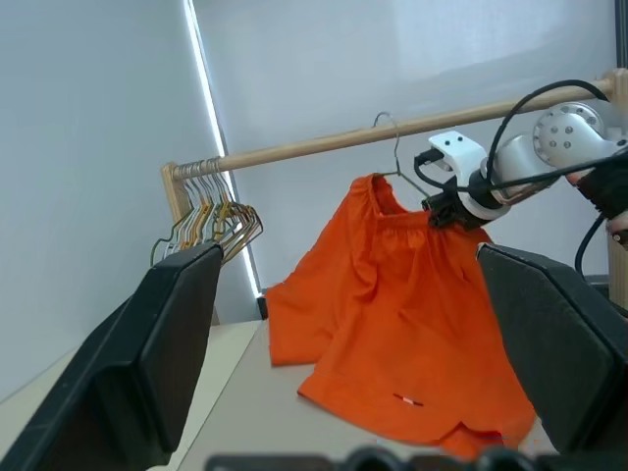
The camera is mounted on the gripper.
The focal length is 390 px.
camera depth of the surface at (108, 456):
6 centimeters.
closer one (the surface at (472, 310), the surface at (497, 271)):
The surface at (497, 271).
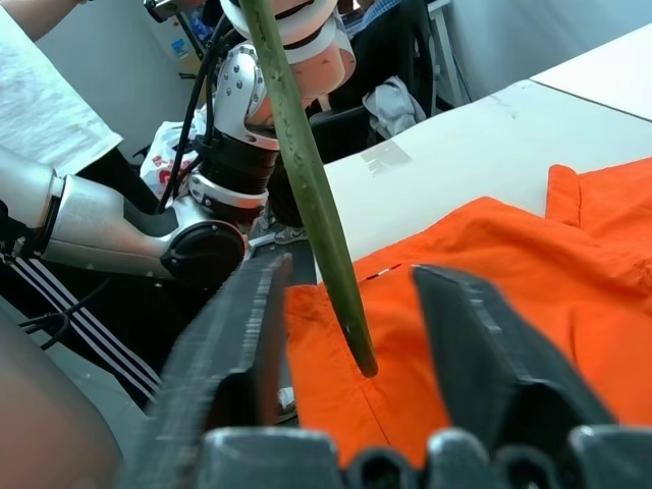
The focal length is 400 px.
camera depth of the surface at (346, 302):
10 centimeters.
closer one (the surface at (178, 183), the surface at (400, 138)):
The surface at (178, 183).
